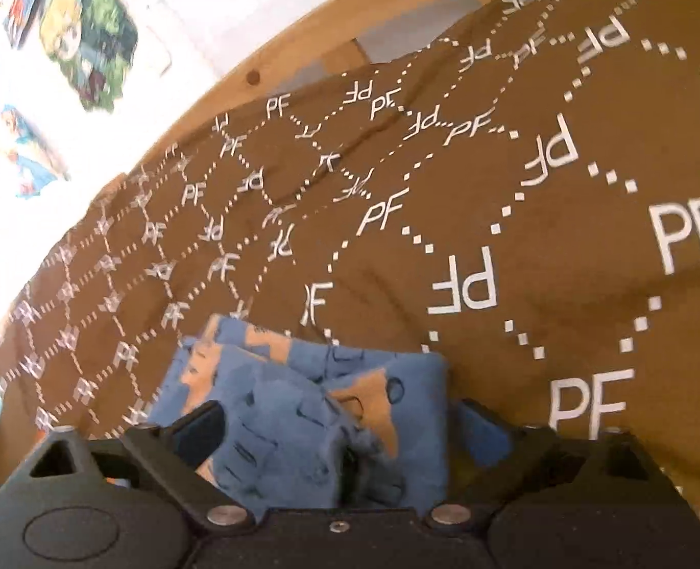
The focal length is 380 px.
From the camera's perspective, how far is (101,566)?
0.110ft

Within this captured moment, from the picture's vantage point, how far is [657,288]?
0.097 m

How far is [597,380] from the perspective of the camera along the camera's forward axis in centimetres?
10.8

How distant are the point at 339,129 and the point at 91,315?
0.339 meters

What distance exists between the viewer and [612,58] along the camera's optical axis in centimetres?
11.9

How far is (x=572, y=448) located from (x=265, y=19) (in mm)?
537

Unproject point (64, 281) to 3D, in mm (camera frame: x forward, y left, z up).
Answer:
(405, 378, 12)

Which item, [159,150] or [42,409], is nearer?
[42,409]

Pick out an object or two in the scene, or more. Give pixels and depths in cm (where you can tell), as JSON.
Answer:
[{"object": "pants", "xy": [305, 420]}, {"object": "bedspread", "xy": [489, 190], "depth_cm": 16.3}]

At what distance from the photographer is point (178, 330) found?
33.4cm

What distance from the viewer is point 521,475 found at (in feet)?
0.213

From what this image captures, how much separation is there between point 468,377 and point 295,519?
110 millimetres

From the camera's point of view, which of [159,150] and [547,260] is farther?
[159,150]

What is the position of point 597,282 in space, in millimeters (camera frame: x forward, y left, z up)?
(116, -88, 2)

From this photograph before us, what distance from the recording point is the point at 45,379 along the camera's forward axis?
13.21 inches

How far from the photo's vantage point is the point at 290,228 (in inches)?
11.13

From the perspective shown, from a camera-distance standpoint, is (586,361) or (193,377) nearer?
(586,361)

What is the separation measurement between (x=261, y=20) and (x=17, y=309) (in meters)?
0.499
